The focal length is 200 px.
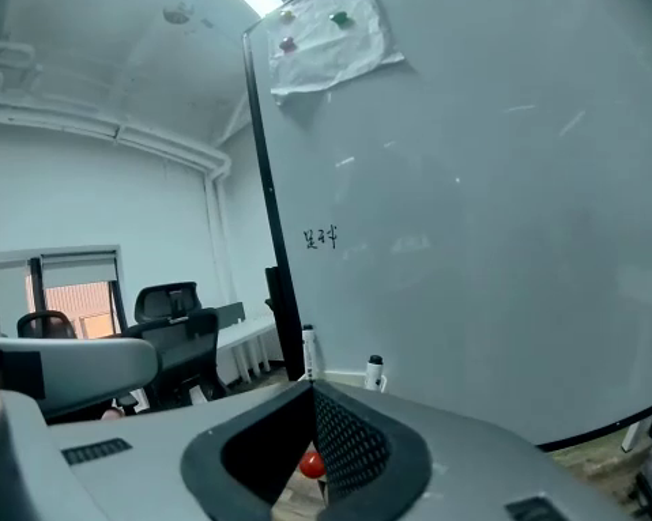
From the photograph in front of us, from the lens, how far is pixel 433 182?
0.209 metres

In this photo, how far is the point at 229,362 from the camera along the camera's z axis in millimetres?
2161

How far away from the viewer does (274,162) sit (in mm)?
298

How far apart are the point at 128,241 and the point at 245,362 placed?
75.74 inches

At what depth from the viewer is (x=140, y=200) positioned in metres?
1.662

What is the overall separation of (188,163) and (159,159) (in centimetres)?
35.4

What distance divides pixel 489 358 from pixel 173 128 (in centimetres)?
330.0

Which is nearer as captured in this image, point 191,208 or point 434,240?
point 434,240

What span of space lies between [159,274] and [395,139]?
7.635 ft

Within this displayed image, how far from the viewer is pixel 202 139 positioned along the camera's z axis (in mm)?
2312

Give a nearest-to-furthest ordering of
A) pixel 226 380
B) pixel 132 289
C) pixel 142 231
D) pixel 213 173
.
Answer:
pixel 132 289, pixel 142 231, pixel 226 380, pixel 213 173

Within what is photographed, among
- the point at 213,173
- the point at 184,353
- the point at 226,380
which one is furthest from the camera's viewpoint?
the point at 213,173

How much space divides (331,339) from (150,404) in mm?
1071

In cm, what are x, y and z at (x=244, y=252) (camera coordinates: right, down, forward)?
(-102.3, -11.7, 247.8)

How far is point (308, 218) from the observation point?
0.908 feet

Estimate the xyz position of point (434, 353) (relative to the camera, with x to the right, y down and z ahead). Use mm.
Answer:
(129, 105, 211)

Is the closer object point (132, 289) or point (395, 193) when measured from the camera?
point (395, 193)

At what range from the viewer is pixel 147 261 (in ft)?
5.377

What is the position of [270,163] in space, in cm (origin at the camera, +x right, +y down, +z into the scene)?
(-8.4, -15.1, 30.1)

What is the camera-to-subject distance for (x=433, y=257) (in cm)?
21.2

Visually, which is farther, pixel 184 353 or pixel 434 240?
pixel 184 353

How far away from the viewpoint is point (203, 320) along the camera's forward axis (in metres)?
0.913

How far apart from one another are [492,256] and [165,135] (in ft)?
8.938
